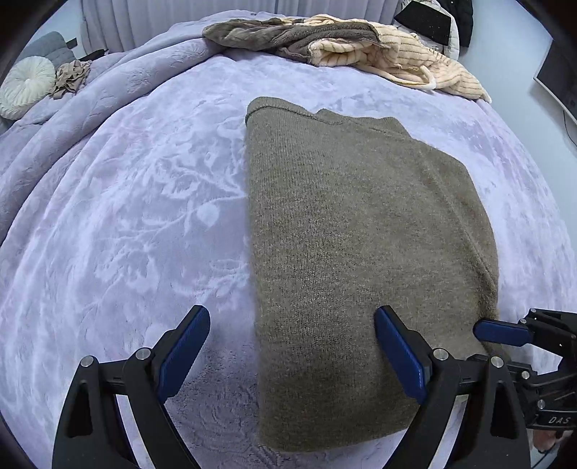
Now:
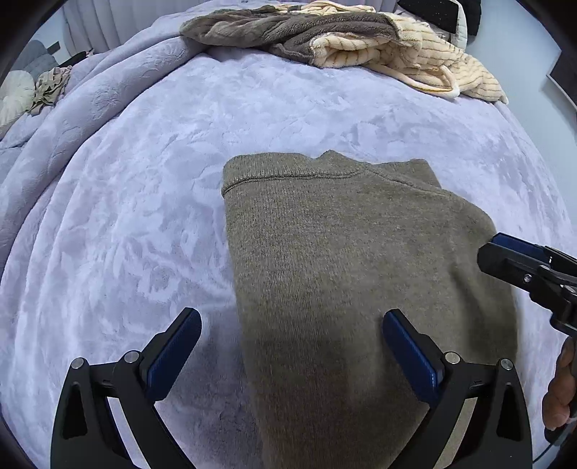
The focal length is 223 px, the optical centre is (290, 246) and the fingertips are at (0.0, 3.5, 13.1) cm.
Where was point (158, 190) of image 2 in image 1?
[189, 130]
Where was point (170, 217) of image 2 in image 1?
[198, 144]
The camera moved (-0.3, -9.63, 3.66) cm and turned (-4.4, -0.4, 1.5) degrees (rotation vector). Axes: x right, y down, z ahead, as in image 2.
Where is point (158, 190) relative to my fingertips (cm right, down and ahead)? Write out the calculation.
Match in image 1: (189, 130)
Lens distortion: too large to triangulate
Depth by eye ≈ 16.2 cm
Right of the camera ≈ -11.3 cm
Down from the camera ≈ -4.8 cm
From the fingertips = (right, down, depth) - fingertips = (-11.3, -4.8, 16.2) - (0.0, 3.5, 13.1) = (-11.3, -8.3, 3.1) cm
Would closing now pinch that exact spot? no
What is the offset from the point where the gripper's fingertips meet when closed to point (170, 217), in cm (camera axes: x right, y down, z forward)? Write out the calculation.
Match in image 1: (198, 144)
Lens distortion: too large to triangulate
Depth by eye ≈ 15.6 cm
Right of the camera ≈ -9.4 cm
Down from the camera ≈ -2.3 cm
From the fingertips = (right, down, depth) - fingertips = (-9.4, -2.3, 15.6) - (0.0, 3.5, 13.1) = (-9.4, -5.8, 2.5) cm
Would closing now pinch that exact spot? no
